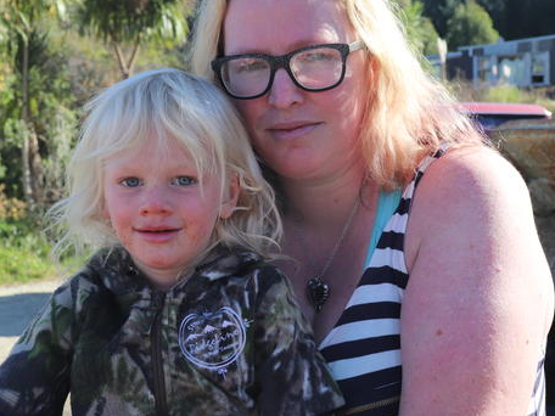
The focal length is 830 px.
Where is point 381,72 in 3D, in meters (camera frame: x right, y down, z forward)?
(0.24, -0.32, 1.96)

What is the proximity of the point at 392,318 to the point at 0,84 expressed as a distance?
38.3 ft

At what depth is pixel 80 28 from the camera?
15.4 metres

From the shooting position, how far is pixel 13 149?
1385cm

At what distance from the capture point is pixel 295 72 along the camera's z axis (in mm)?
1873

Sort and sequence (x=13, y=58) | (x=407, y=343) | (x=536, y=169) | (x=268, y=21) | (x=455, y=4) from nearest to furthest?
1. (x=407, y=343)
2. (x=268, y=21)
3. (x=536, y=169)
4. (x=13, y=58)
5. (x=455, y=4)

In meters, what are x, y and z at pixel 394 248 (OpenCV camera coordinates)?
(0.24, 0.08, 1.74)

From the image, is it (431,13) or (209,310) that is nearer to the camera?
(209,310)

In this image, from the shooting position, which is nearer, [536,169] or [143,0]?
[536,169]

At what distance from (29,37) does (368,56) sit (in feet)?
39.4

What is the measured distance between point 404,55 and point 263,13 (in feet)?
1.20

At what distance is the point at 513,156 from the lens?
372 centimetres

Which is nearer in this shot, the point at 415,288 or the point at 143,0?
the point at 415,288

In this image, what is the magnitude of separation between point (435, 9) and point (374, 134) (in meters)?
78.3

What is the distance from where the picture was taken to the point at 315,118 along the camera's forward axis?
1.90 metres

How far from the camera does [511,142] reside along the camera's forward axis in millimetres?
3615

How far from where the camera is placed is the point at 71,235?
7.01ft

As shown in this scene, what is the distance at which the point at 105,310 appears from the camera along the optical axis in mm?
1877

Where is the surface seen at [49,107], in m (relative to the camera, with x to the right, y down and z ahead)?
(-3.70, -1.63, 13.37)

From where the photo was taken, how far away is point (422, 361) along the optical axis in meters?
1.51

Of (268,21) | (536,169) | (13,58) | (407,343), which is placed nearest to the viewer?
(407,343)

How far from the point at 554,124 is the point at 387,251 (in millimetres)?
1864

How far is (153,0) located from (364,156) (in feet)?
43.3
